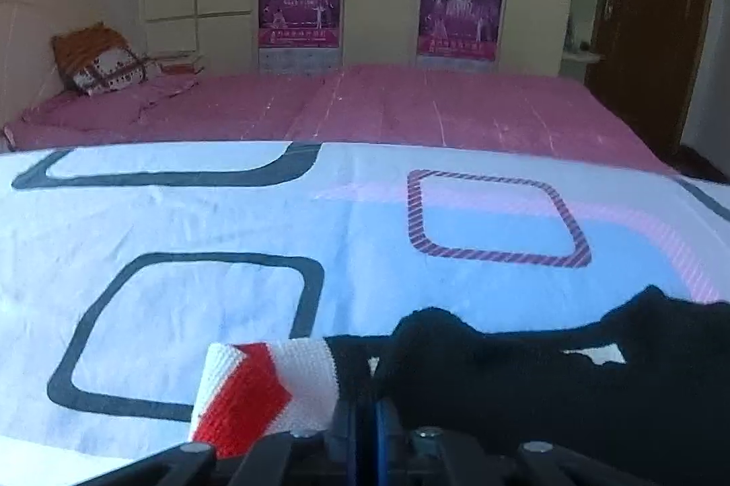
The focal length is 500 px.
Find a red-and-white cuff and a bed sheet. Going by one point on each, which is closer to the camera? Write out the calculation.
Red-and-white cuff: pixel (266, 389), depth ≈ 15.1 cm
Bed sheet: pixel (10, 307), depth ≈ 20.5 cm
Comparison: 15.1 < 20.5
Answer: red-and-white cuff
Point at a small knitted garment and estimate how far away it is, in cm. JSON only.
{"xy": [683, 416], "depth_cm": 16.4}
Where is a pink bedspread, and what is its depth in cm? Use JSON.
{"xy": [447, 112], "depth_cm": 123.5}
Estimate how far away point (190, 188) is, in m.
0.309
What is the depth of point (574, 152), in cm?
106.1
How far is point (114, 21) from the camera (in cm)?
167.6
